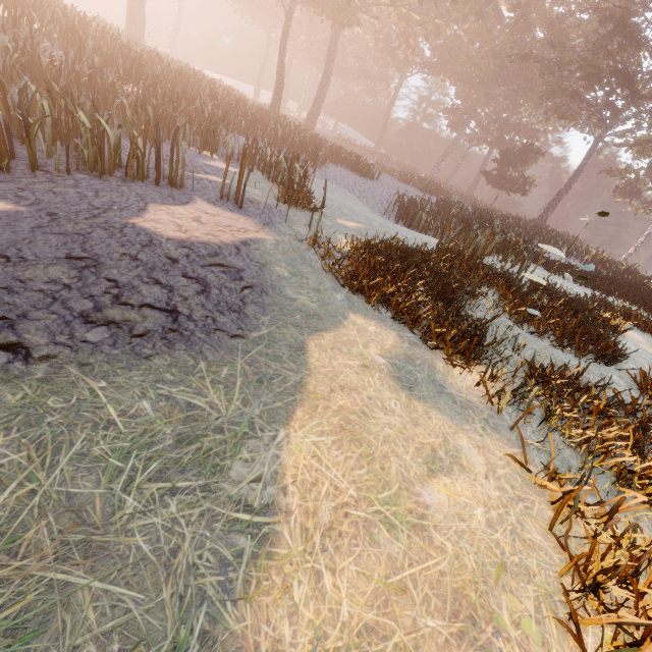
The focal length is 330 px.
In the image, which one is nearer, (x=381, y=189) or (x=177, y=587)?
(x=177, y=587)

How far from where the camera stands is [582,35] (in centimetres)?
3762

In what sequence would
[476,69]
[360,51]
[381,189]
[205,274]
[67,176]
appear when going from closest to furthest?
[205,274], [67,176], [381,189], [476,69], [360,51]

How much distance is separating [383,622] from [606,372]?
6748 mm

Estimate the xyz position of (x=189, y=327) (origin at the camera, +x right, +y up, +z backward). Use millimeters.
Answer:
(-1398, -16, -3352)

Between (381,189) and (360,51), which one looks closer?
(381,189)

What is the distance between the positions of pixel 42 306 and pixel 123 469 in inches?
76.4

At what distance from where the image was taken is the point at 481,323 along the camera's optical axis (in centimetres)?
608

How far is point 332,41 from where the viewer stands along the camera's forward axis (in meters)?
34.5

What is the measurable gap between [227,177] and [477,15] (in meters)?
36.6

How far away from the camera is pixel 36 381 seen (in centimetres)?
231

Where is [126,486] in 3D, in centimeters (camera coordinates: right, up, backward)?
(-118, -95, -193)

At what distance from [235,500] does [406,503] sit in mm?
1257

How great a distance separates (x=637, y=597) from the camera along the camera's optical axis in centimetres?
216

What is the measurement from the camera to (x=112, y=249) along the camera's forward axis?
165 inches

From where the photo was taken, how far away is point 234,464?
7.43ft

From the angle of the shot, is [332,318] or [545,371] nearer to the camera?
[332,318]

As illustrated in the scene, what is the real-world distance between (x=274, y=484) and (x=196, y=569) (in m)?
0.65

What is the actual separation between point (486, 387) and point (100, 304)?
4379 millimetres

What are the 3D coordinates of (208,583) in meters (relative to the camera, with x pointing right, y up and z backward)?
(-0.60, -1.32, -1.67)

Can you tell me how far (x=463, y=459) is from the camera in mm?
3047

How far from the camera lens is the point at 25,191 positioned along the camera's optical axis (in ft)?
15.8

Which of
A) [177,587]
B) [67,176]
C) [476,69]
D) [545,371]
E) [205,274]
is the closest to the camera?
[177,587]
